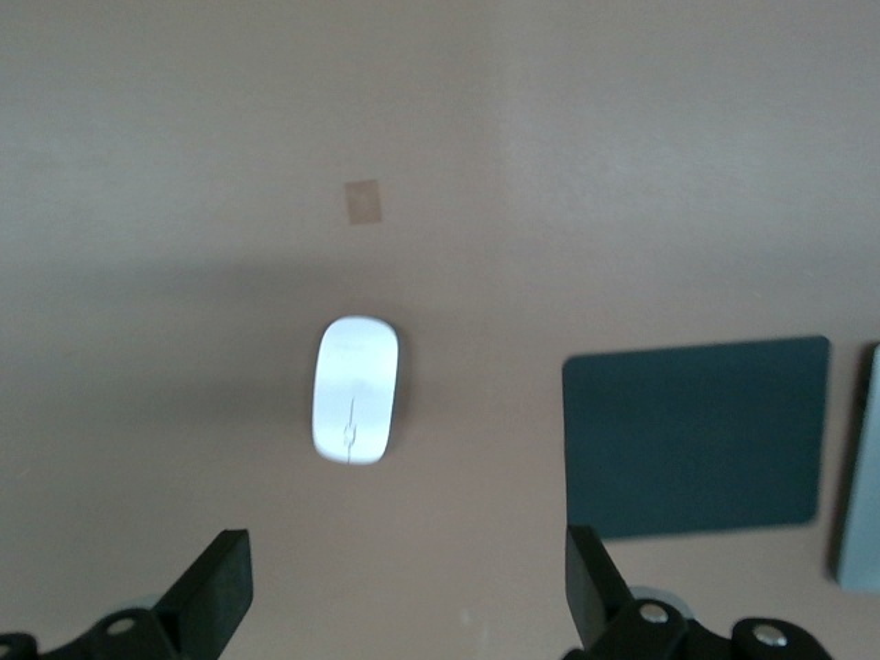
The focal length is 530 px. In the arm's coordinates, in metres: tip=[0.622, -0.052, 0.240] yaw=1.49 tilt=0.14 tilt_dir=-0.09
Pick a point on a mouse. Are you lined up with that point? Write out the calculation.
Mouse: at (355, 370)
Spot straight below the gripper: (430, 344)
Gap right in the image ≈ -0.056 m
Gap up in the image ≈ -0.016 m
Image right, in the arm's axes = (cos(yaw), sin(yaw)) = (cos(1.49), sin(1.49)) = (0.081, 0.997)
Image up, in the arm's axes = (-sin(yaw), cos(yaw)) = (-0.997, 0.081)
Move = gap right × image right + gap up × image up = -0.056 × (0.081, 0.997) + (-0.016) × (-0.997, 0.081) = (0.011, -0.057) m
Goal = tip + move = (0.622, -0.052) + (0.011, -0.057) = (0.633, -0.109) m
Length of the move = √(0.011² + (-0.057)²) = 0.058 m
Lined up (within 0.02 m)? 0.058 ≥ 0.02, so no
